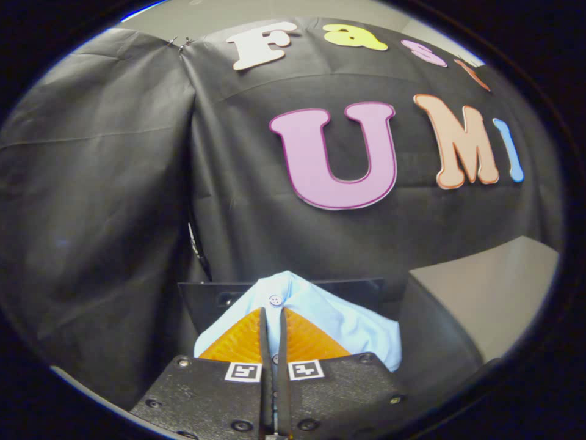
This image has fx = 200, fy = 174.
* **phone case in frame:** No
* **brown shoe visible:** No
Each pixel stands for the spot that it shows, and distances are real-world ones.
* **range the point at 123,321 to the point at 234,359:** 0.369 metres
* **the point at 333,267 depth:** 0.523 metres
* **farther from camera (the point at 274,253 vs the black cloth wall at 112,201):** The point at 274,253
